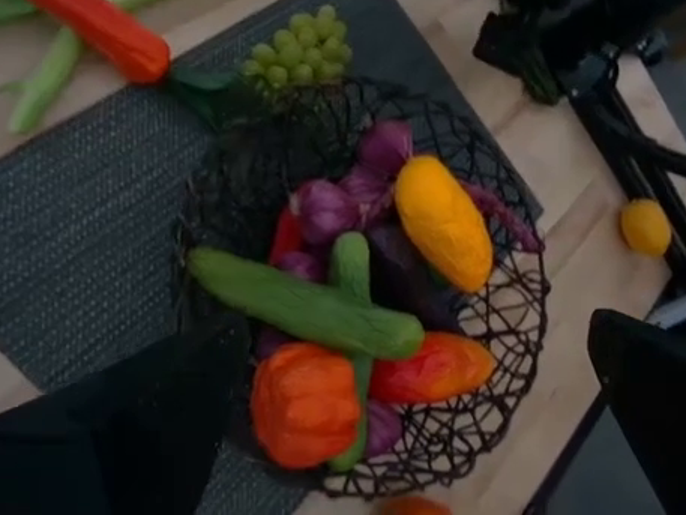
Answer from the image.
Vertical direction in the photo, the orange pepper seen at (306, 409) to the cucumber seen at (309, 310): up.
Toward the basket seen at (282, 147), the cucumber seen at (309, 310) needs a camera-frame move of 4cm to the left, 12cm up and 9cm forward.
